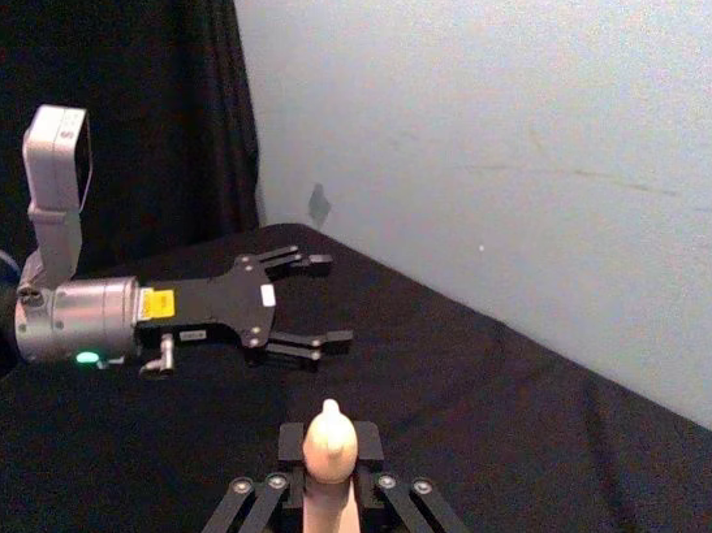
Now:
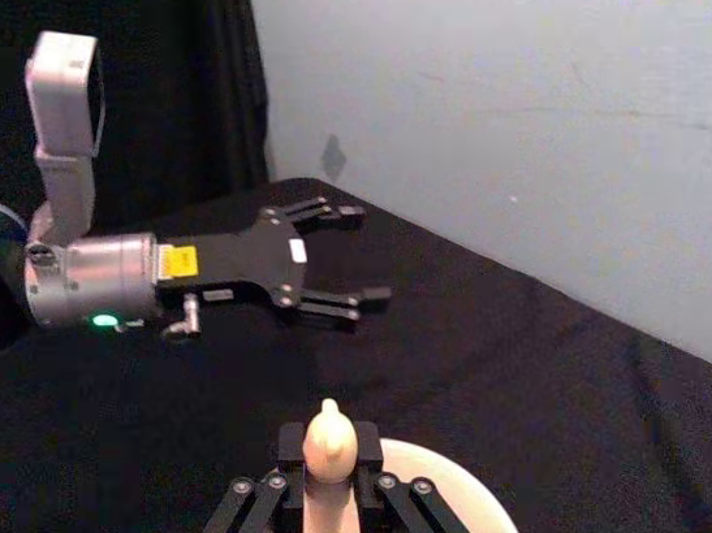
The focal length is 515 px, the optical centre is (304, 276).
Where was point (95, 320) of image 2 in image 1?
[78, 357]
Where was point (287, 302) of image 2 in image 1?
[254, 343]
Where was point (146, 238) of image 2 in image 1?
[128, 282]
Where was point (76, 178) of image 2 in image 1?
[64, 230]
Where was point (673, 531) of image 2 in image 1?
out of view
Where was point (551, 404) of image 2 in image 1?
[509, 442]
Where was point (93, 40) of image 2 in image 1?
[83, 114]
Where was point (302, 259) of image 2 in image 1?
[271, 303]
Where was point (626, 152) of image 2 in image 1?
[577, 207]
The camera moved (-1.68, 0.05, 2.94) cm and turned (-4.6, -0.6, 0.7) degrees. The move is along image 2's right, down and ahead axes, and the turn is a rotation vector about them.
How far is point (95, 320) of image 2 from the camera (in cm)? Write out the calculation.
In image 1: (78, 357)
Lens distortion: small
With the camera's turn undone = (78, 357) rotated by (4.6, 0.6, -0.7) degrees = (87, 317)
Shift in x = 87 - 95 = -8 px, too small to triangulate
Estimated depth ≈ 31.8 cm
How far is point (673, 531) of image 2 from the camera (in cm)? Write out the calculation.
In image 1: out of view, so can't triangulate
Estimated depth ≈ 28.6 cm
